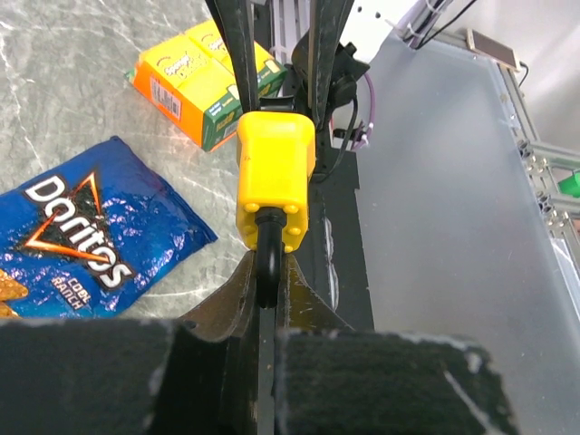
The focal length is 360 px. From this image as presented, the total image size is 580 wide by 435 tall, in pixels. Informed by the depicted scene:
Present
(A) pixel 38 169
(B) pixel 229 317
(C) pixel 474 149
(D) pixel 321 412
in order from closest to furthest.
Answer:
(D) pixel 321 412
(B) pixel 229 317
(A) pixel 38 169
(C) pixel 474 149

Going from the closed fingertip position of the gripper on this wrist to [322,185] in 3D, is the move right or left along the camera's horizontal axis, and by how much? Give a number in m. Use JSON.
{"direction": "right", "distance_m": 0.053}

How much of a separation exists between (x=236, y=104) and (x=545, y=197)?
590mm

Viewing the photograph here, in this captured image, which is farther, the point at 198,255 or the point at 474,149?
the point at 474,149

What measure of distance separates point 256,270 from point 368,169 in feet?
1.517

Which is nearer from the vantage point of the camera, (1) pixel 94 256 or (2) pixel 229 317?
(2) pixel 229 317

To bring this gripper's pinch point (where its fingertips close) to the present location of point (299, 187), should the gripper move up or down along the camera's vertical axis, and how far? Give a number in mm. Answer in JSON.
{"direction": "up", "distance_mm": 28}

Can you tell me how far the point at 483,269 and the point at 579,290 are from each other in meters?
0.203

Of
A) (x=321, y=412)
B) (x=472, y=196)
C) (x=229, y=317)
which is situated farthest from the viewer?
(x=472, y=196)

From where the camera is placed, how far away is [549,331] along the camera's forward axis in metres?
0.534

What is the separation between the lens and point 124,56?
0.489m

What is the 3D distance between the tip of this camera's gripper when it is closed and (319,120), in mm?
63

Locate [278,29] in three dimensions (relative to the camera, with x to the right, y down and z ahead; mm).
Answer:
(-18, -332, 614)

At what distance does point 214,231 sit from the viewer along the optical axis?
42.8 cm

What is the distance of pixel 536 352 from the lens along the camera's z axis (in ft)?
1.672

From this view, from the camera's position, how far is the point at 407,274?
0.490m

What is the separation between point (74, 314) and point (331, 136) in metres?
0.408

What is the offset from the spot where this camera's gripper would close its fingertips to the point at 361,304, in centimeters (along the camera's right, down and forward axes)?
(9.7, 9.0, 29.8)

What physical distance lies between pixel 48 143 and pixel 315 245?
0.340 m

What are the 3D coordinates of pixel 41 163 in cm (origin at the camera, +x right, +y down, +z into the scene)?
(-27.8, -6.3, 39.5)

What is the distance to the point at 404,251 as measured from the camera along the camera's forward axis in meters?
0.504

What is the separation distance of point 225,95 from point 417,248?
0.338 meters

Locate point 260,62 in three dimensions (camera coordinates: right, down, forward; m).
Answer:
(-0.038, -0.209, 0.470)

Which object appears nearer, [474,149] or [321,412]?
[321,412]

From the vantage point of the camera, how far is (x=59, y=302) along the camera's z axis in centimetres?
32.0

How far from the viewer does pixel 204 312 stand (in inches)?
3.36

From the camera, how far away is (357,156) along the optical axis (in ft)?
1.800
